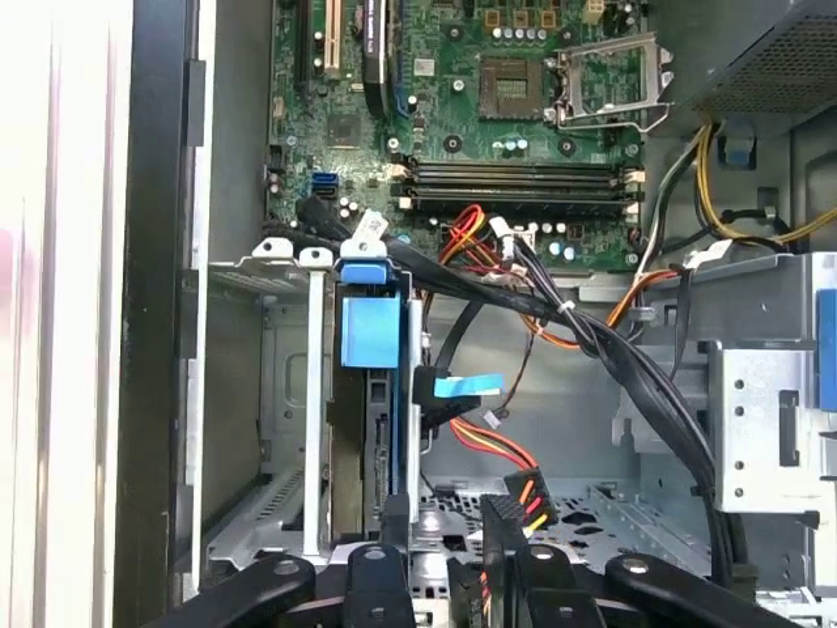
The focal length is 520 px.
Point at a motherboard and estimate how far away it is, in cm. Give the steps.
Position in the image: (413, 110)
Edges: (270, 133), (640, 136)
Size in the image = √((640 - 270)² + (136 - 133)²) = 370 px
Actual size ≈ 24.3 cm
Distance from the camera = focal length · actual size / size in the image = 520 · 24.3 / 370 = 34.2 cm
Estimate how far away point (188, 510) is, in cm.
18.3
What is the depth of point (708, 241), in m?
0.347
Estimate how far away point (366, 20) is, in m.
0.271
